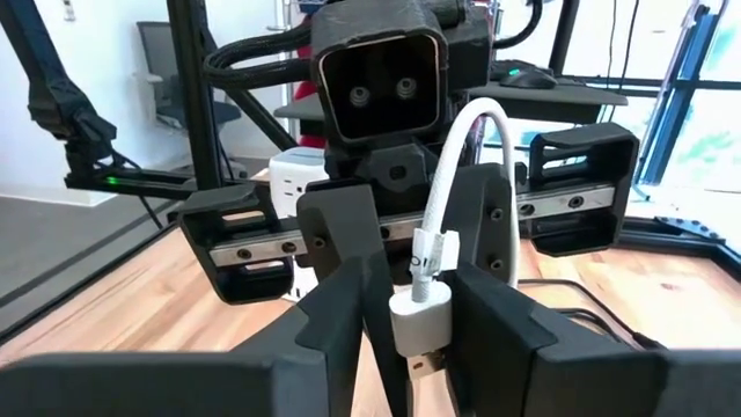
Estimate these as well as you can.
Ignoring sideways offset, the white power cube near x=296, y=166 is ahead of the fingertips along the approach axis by 0.245 m.
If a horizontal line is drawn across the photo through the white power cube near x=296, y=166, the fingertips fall below it.
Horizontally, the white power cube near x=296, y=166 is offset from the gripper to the left.
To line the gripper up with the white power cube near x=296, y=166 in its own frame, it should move 0.080 m to the left and 0.029 m down.
